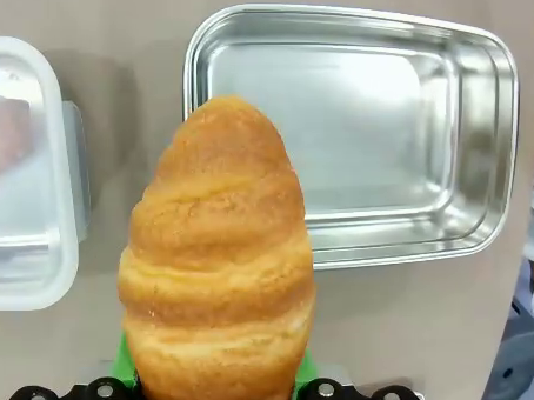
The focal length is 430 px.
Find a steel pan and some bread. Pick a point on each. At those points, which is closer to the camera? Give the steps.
Steel pan: pixel (362, 124), depth: about 24.4 cm
Bread: pixel (217, 278), depth: about 10.0 cm
Comparison: 10.0 < 24.4
Closer to the camera: bread
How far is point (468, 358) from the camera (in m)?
0.309
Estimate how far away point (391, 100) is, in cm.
24.1
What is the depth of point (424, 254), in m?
0.212
